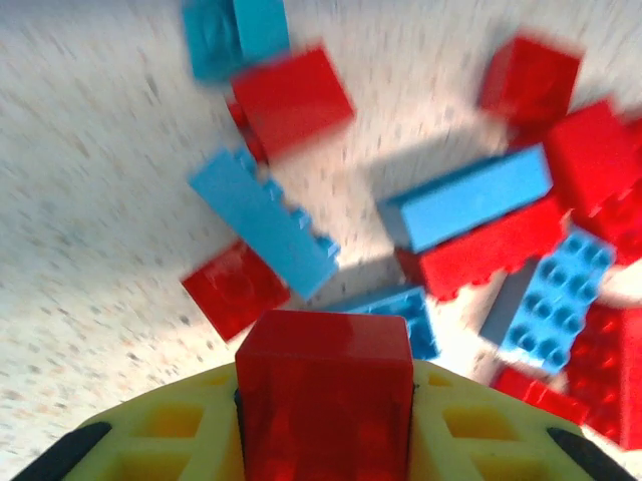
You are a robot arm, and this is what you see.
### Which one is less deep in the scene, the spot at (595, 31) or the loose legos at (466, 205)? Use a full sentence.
Out of the spot at (595, 31) and the loose legos at (466, 205), closest to the camera is the loose legos at (466, 205).

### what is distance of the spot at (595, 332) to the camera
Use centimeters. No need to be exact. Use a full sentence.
Along the camera's viewing axis, the spot at (595, 332) is 18 centimeters out.

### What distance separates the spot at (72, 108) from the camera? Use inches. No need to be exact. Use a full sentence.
Seen from the camera, the spot at (72, 108) lies at a depth of 7 inches.

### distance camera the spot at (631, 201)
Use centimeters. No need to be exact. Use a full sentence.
Looking through the camera, the spot at (631, 201) is about 17 centimeters away.

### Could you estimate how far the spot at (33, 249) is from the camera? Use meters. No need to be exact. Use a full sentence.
The spot at (33, 249) lies at roughly 0.17 meters from the camera.

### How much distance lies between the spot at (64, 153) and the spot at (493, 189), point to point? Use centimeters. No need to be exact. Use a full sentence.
The 3D distance between the spot at (64, 153) and the spot at (493, 189) comes to 18 centimeters.

